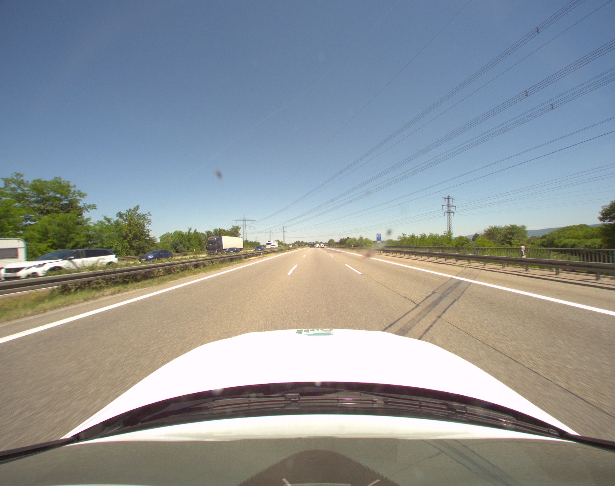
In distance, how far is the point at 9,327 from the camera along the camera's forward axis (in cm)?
449

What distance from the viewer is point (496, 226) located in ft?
223

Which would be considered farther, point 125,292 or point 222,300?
point 125,292

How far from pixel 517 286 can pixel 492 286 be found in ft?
2.70

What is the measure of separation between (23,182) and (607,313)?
48872mm

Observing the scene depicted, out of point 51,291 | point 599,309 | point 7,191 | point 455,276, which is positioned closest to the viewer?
point 599,309

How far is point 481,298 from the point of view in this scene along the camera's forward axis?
20.2ft

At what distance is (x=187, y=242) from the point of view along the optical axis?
5322cm

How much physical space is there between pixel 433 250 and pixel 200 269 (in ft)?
63.9

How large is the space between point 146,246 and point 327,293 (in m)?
44.0

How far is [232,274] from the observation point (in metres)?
12.3

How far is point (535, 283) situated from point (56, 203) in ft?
168

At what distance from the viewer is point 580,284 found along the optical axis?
787 centimetres

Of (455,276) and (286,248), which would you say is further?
(286,248)

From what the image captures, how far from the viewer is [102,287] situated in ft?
26.7

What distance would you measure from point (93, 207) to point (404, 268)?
46365 mm

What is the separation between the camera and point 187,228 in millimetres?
55930

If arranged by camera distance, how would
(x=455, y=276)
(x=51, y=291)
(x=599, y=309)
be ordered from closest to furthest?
(x=599, y=309) → (x=51, y=291) → (x=455, y=276)

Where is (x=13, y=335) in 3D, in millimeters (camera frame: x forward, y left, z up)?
(4024, 5218, -1619)

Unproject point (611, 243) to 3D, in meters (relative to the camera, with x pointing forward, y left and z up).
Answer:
(57.30, -74.66, -0.39)

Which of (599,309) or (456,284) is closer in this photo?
(599,309)

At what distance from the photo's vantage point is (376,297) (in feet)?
21.1

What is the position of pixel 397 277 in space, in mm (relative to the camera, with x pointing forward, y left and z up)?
(10270, -3826, -1566)
